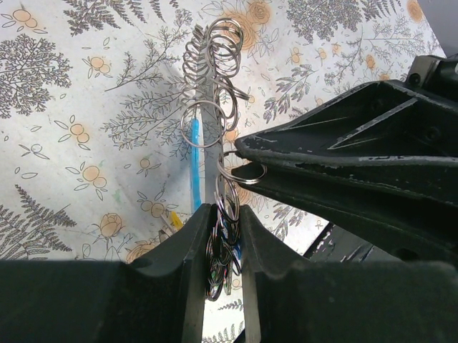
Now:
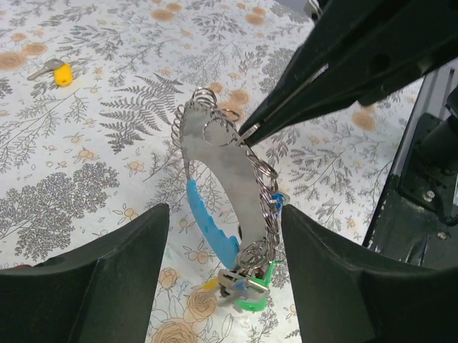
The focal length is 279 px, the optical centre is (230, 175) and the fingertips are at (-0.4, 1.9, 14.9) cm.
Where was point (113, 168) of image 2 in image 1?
[65, 58]
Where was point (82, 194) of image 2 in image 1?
[11, 83]
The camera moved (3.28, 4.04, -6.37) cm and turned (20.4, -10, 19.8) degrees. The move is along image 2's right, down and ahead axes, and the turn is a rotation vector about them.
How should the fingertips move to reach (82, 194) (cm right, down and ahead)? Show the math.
In image 1: (11, 83)
Lens distortion: small
With the camera's turn undone = (11, 83) rotated by (-20.4, 10, -19.8) degrees = (82, 250)
Shift in y = 250 - 194 = 56 px
Pixels from centre = 250 - 175 = 75 px
Depth = (focal length * move down - pixels from centre * move ahead) / shift = (279 * 4.04 - 75 * (-6.37)) / 56 = (1127.16 - (-477.75)) / 56 = 1604.91 / 56 = 28.7 cm
Right of the camera = (x - centre x) * depth / focal length = (82 - 230) * 28.7 / 279 = -15.2 cm
Down from the camera = (y - centre y) * depth / focal length = (194 - 175) * 28.7 / 279 = 2.0 cm
From the fingertips = (right, down, depth) - fingertips = (-15.2, 2.0, 28.7) - (-0.4, 1.9, 14.9) = (-14.8, 0.1, 13.8) cm
If I closed now, would that point be between the fingertips? no
